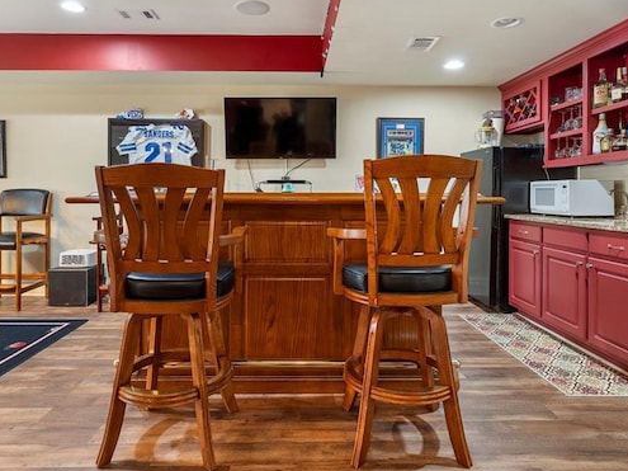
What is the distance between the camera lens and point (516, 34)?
321 centimetres

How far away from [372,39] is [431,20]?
494 mm

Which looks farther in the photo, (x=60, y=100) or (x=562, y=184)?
(x=60, y=100)

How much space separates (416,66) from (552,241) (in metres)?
1.90

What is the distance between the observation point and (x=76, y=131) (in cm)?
459

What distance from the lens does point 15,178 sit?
15.1 ft

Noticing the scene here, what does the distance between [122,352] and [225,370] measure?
0.41 metres

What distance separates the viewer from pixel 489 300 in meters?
4.03

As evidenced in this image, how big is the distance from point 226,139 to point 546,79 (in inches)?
118

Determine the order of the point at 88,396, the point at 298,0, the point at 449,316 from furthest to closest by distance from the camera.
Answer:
the point at 449,316, the point at 298,0, the point at 88,396

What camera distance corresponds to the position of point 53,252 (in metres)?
4.64

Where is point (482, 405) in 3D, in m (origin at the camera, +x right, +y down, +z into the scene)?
(0.81, 0.82, 2.16)

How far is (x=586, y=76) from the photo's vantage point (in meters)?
3.37

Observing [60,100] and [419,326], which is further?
[60,100]

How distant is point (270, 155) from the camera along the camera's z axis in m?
4.59

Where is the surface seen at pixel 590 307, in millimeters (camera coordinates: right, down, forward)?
(1717, 450, 2814)

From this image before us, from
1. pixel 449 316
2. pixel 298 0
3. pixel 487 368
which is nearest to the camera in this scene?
pixel 487 368

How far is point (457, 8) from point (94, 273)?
3.75 meters

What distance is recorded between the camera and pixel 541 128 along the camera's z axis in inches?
171

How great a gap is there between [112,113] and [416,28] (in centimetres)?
319

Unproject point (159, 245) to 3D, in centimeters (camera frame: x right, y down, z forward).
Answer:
(-53, 3, 151)

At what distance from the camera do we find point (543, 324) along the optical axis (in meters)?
3.43

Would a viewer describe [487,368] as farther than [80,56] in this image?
No
